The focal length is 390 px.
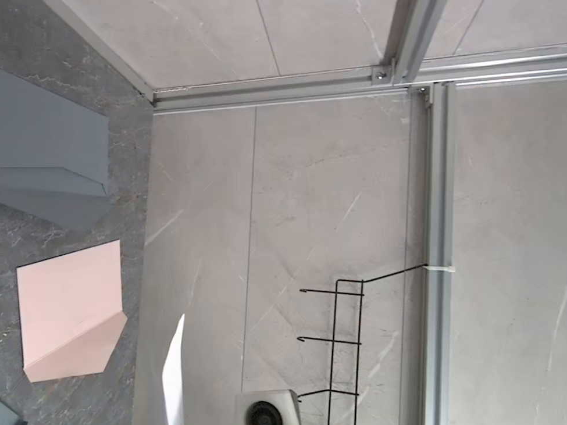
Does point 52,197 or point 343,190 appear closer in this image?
point 52,197

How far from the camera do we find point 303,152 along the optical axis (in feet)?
2.44

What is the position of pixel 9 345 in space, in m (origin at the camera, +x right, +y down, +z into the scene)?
(-0.290, 0.133, 0.349)

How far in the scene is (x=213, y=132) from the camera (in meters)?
0.77

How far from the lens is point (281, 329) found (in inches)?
27.82

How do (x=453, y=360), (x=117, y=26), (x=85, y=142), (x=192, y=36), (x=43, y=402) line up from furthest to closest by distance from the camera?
(x=453, y=360) → (x=192, y=36) → (x=117, y=26) → (x=85, y=142) → (x=43, y=402)

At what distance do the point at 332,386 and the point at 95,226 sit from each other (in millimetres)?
463

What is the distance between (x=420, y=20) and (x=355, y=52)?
0.428 ft

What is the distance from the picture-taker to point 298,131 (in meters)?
0.75

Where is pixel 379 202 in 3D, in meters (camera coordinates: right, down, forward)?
(0.145, -0.013, 0.715)

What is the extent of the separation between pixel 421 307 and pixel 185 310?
0.40 metres

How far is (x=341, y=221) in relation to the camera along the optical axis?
2.358 feet

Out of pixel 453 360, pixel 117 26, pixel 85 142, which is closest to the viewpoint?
pixel 85 142

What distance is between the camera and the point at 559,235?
2.221ft

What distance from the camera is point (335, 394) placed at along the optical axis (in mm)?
681

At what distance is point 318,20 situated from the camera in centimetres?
57.3

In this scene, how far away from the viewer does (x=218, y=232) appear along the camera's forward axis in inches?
29.35

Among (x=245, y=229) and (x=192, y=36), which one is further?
(x=245, y=229)

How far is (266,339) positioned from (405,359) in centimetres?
21.6

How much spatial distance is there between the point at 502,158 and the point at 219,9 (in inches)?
18.34

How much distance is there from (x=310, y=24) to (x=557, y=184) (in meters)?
0.41

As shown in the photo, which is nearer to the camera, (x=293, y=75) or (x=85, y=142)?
(x=85, y=142)

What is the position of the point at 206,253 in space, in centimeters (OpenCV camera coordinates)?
(-15.0, 7.3, 74.3)
